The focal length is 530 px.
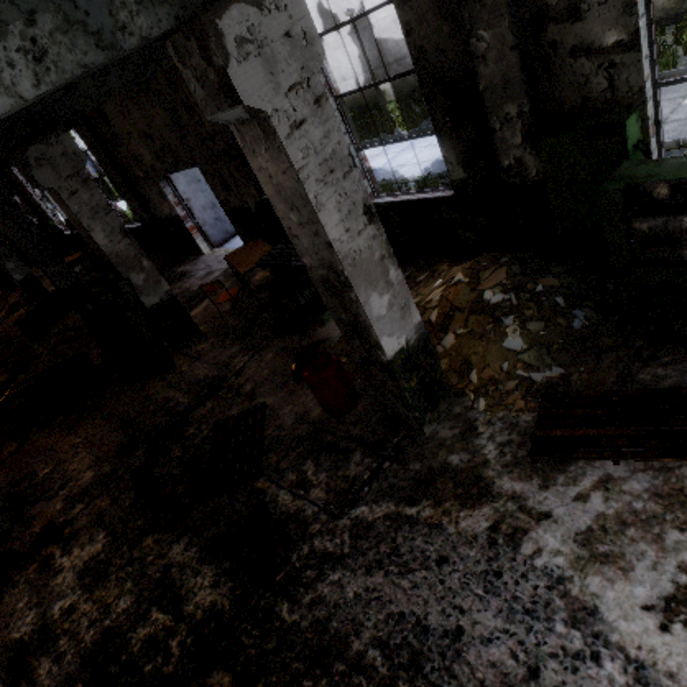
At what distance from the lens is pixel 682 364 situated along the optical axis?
4678 millimetres

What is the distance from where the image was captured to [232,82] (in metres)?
3.62

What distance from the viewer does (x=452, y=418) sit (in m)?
5.41

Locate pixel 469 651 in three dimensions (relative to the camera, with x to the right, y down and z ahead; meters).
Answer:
(0.88, 2.16, 3.45)

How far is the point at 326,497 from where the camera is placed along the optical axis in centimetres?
528

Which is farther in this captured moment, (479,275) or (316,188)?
(479,275)

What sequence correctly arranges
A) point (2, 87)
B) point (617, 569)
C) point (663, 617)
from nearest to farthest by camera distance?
1. point (2, 87)
2. point (663, 617)
3. point (617, 569)

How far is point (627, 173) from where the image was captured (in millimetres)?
4605

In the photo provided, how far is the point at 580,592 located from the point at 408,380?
234 cm

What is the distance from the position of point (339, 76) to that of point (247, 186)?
12904 mm

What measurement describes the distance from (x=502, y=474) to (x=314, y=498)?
193 centimetres

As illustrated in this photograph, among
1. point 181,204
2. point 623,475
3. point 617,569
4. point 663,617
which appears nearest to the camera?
point 663,617

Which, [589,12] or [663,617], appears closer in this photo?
[663,617]

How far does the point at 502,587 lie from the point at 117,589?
4139 millimetres

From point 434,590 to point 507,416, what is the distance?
6.25 ft

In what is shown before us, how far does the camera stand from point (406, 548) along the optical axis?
435 centimetres

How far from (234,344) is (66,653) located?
528 cm

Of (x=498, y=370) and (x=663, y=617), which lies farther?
(x=498, y=370)

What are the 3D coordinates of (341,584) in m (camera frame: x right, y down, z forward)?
(-0.01, 2.09, 4.35)

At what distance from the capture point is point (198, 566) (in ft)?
17.3

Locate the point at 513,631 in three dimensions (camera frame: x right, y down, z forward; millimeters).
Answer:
(1185, 2009, 3425)

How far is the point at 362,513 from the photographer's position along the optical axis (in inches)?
192

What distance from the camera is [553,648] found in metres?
3.24
